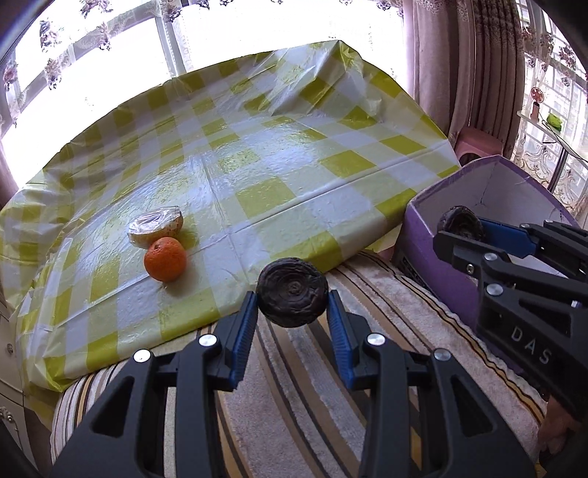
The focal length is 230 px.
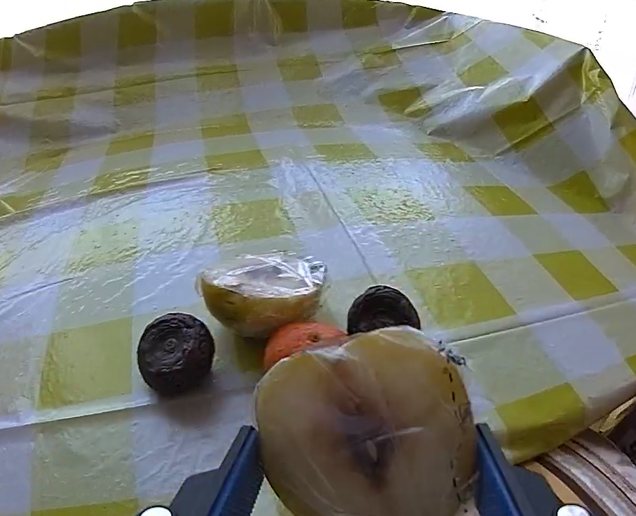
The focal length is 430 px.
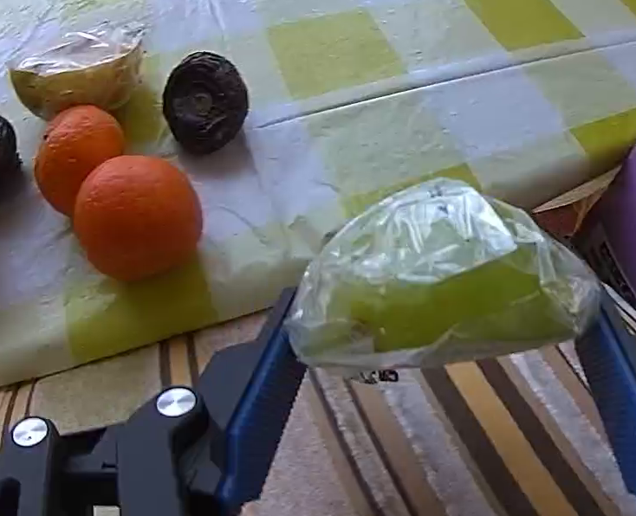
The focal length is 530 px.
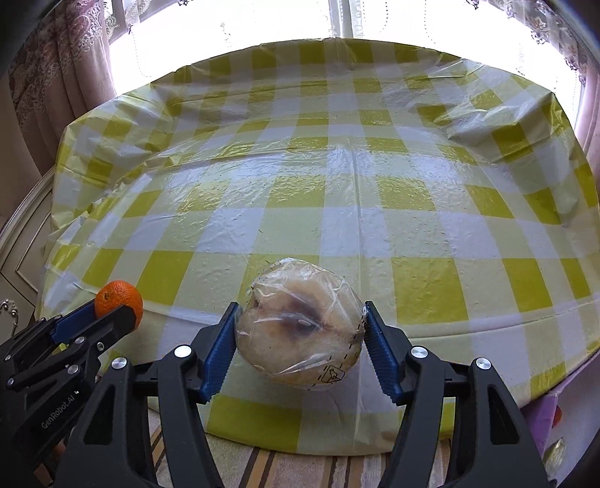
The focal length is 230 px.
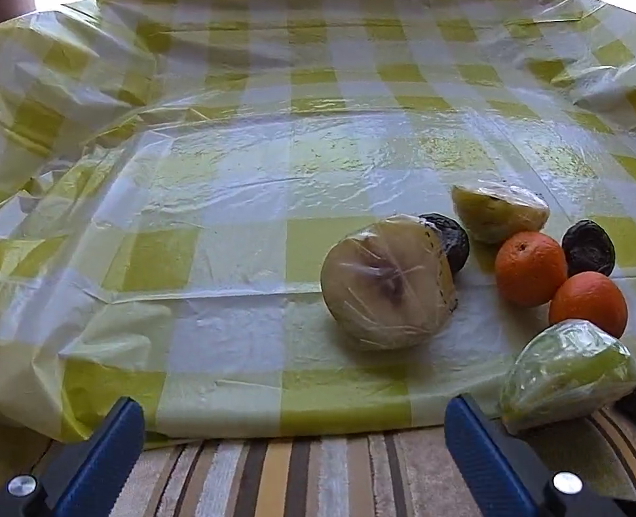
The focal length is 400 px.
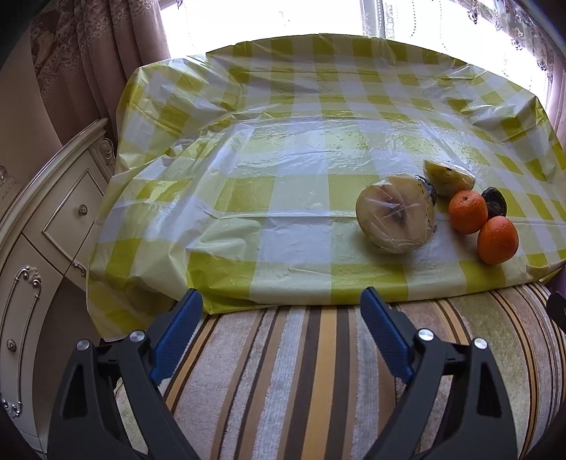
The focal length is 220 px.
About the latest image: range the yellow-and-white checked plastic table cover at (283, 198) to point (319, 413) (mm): 181
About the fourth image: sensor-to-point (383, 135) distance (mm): 307
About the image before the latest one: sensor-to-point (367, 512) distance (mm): 121
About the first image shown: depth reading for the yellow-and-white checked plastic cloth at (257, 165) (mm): 299
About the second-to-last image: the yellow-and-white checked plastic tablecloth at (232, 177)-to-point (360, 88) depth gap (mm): 136
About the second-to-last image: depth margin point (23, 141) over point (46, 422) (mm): 182
